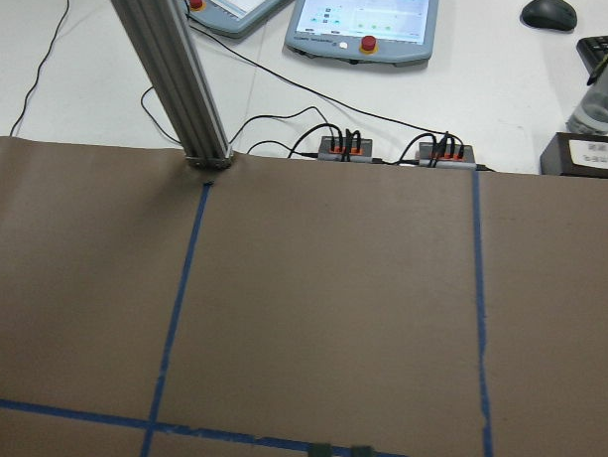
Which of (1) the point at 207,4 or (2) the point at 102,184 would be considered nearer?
(2) the point at 102,184

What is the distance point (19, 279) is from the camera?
0.66 metres

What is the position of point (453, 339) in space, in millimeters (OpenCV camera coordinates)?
(189, 140, 581)

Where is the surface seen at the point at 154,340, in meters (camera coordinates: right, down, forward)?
(-0.197, 0.147, 0.605)

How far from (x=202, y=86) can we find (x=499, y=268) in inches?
17.89

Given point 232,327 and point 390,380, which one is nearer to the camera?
point 390,380

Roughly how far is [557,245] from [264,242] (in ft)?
1.33

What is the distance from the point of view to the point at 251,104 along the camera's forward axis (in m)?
0.90

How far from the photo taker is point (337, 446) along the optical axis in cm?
53.5

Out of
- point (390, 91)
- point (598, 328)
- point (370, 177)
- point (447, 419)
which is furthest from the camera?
point (390, 91)

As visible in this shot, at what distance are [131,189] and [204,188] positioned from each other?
0.12 m

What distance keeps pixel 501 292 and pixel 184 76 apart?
0.48 metres

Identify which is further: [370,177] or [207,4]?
[207,4]

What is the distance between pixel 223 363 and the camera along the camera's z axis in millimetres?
586

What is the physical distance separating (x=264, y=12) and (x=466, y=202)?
0.63 metres

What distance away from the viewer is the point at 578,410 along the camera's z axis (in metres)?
0.54

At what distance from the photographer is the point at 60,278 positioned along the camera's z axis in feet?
2.14

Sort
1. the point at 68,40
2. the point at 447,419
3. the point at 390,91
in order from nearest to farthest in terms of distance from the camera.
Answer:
the point at 447,419 < the point at 390,91 < the point at 68,40

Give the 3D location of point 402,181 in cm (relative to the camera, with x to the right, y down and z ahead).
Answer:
(14.7, -7.1, 68.8)

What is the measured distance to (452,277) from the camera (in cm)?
61.6

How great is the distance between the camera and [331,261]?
0.64 metres

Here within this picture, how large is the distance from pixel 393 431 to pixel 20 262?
0.57 meters

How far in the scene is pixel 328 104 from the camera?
891mm
